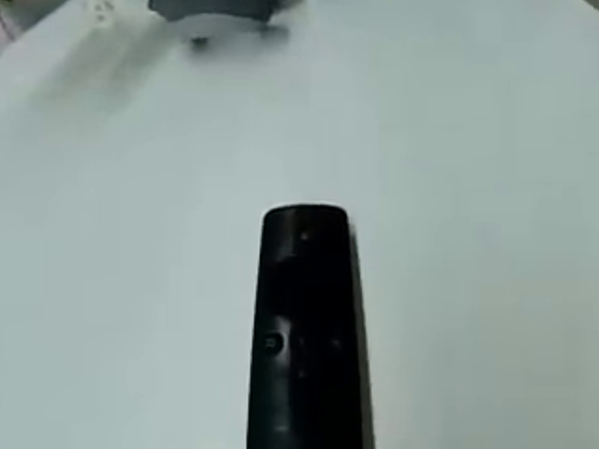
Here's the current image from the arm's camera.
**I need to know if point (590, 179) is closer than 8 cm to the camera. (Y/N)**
N

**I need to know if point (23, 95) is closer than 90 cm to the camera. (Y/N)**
Y

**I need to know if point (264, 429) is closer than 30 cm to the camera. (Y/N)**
Y

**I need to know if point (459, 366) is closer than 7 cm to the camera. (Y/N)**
N

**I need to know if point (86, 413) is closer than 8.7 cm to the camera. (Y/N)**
N

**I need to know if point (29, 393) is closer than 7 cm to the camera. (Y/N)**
N

